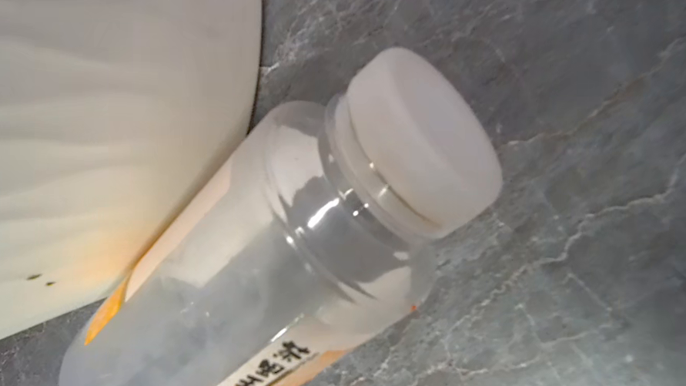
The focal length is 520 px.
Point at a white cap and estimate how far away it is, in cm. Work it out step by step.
Position in the image: (419, 131)
Edge pixels: (363, 67), (482, 210)
Span in pixels = sqrt((482 - 363)^2 + (210 - 67)^2) = 186 px
True span: about 3.7 cm
Distance = focal length * true span / span in pixels = 520 * 3.7 / 186 = 10.3 cm
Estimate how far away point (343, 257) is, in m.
0.11
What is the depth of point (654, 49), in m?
0.12
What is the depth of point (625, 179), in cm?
12.4
